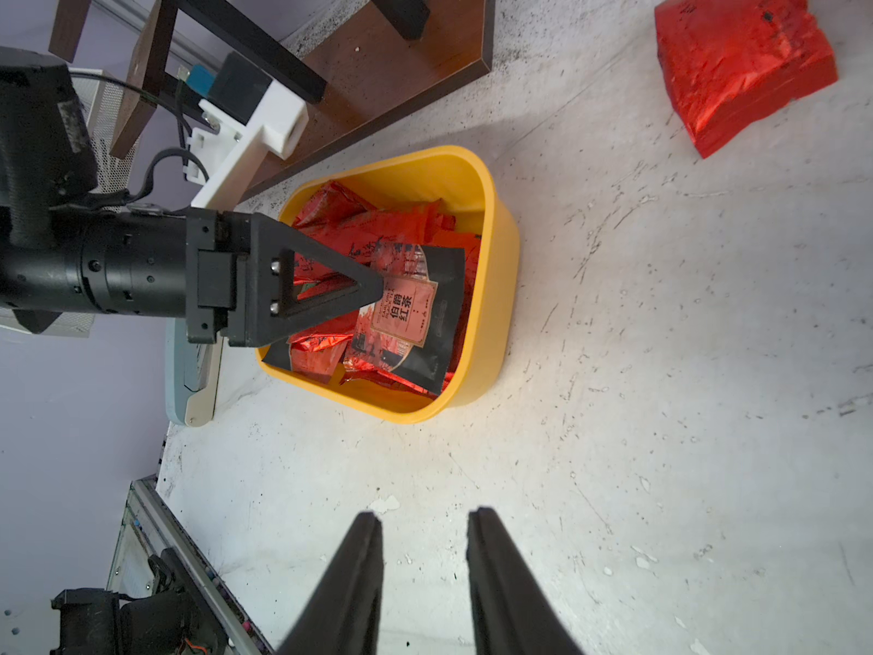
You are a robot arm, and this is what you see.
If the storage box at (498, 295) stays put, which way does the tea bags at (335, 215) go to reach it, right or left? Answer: Right
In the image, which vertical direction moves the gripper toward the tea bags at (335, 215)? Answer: Up
